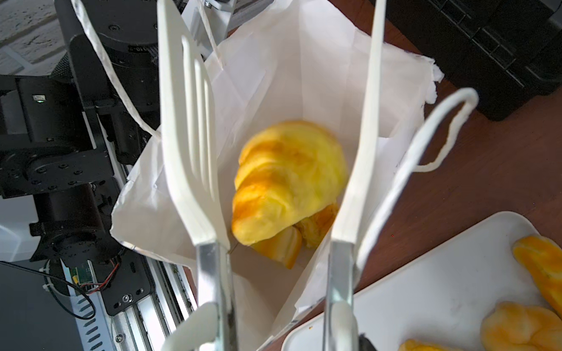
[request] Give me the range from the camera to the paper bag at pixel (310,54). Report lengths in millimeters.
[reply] 239 mm
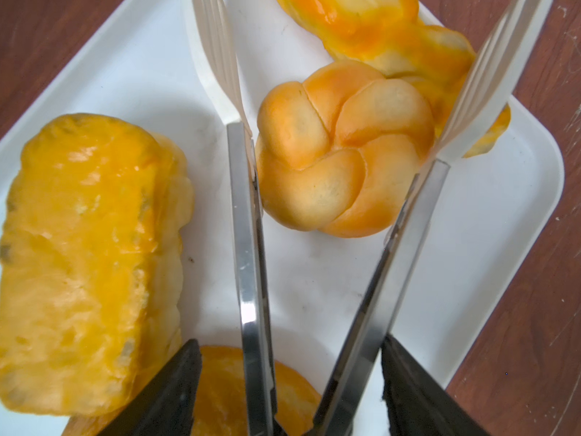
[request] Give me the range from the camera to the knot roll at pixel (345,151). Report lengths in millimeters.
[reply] 117 mm
